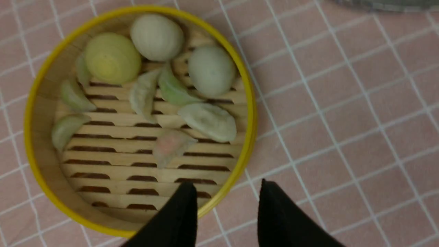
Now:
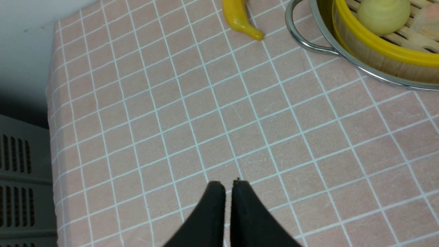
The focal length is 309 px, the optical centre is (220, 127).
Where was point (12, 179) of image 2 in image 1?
out of view
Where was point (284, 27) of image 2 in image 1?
out of view
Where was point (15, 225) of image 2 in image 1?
out of view
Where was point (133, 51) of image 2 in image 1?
out of view
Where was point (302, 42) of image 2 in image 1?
out of view
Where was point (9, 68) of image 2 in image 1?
out of view
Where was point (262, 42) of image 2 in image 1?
out of view
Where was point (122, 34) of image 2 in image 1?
out of view
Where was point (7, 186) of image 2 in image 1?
out of view
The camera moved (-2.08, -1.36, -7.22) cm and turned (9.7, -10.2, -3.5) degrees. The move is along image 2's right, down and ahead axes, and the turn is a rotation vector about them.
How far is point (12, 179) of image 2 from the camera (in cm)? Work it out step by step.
Same point in image 1: out of view, so can't triangulate
Depth ≈ 59.3 cm
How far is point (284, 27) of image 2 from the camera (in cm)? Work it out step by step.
Same point in image 1: out of view, so can't triangulate
Depth ≈ 42.5 cm
